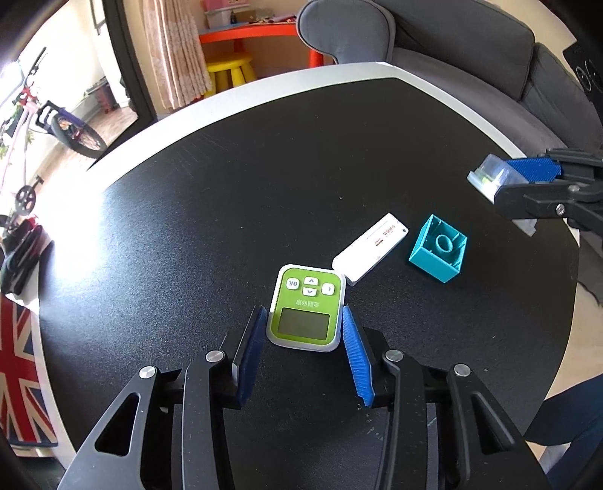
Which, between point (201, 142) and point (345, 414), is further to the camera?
point (201, 142)

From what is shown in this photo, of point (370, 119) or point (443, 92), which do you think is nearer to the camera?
point (370, 119)

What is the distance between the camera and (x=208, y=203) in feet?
0.553

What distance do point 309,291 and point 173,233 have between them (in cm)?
11.2

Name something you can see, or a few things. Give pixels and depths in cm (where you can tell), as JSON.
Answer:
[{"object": "grey sofa", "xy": [471, 49]}, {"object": "white USB-like stick", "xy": [370, 253], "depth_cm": 13.8}, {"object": "Union Jack cloth", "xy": [18, 369]}, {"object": "teal plastic block", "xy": [439, 249], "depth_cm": 12.7}, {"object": "black table", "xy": [225, 211], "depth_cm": 16.5}, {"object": "yellow stool", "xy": [229, 72], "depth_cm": 88.4}]

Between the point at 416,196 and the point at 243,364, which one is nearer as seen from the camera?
the point at 243,364

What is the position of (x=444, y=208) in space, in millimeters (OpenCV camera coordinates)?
(120, -40, 169)

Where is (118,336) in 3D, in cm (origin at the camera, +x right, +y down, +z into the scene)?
(-13.3, 5.8, 11.9)

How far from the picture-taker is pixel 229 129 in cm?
21.6

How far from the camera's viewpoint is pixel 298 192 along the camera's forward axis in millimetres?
172

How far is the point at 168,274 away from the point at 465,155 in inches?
12.70

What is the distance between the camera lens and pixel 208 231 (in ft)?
0.514

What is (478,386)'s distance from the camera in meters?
0.052

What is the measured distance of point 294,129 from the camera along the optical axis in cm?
21.3

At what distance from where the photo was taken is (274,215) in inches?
6.40

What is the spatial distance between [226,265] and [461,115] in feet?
1.345

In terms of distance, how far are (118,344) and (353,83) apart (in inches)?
16.78

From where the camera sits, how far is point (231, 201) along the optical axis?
0.553 feet
